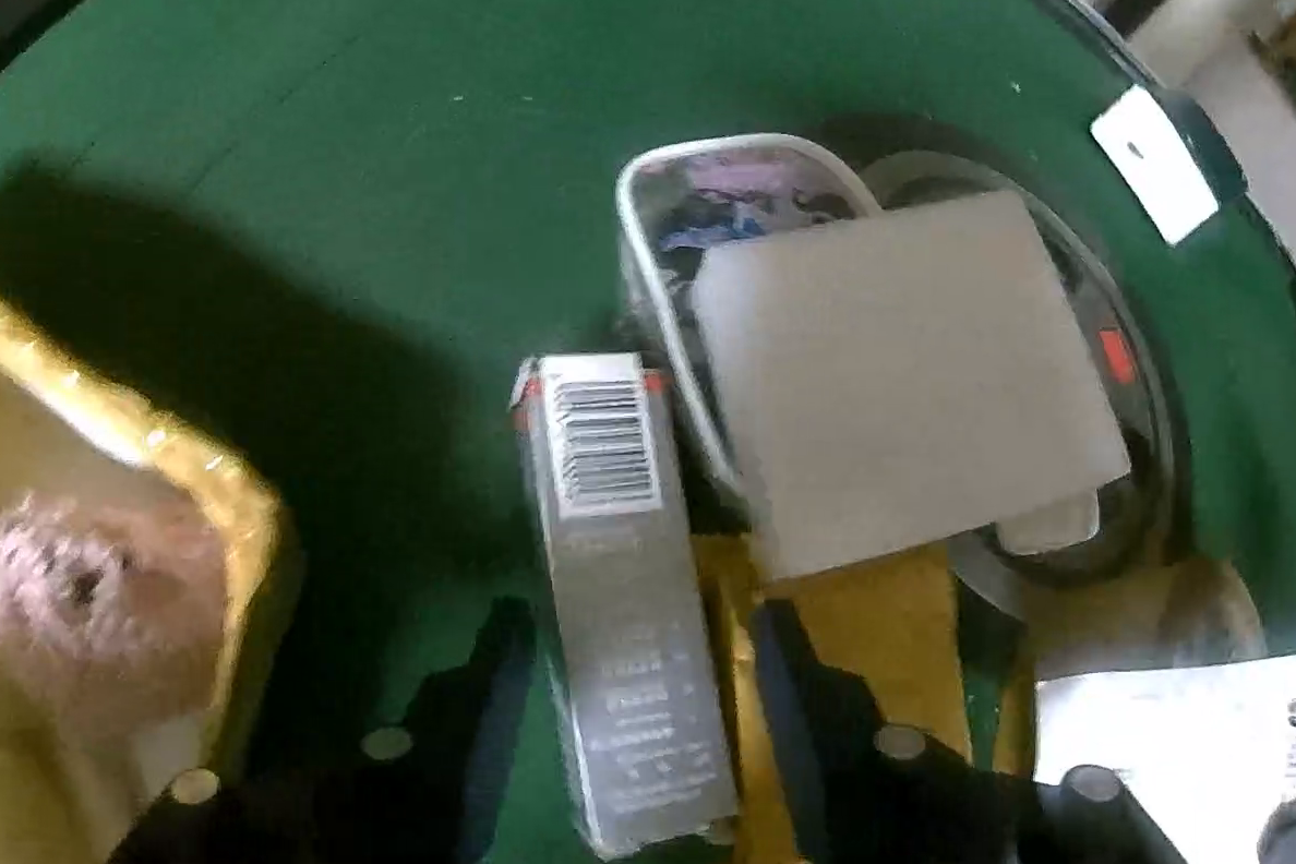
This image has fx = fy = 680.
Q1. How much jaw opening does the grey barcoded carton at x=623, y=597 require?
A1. 2.5 centimeters

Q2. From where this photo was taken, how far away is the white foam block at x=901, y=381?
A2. 11.7 centimeters

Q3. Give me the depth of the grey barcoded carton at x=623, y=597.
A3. 11.1 centimeters

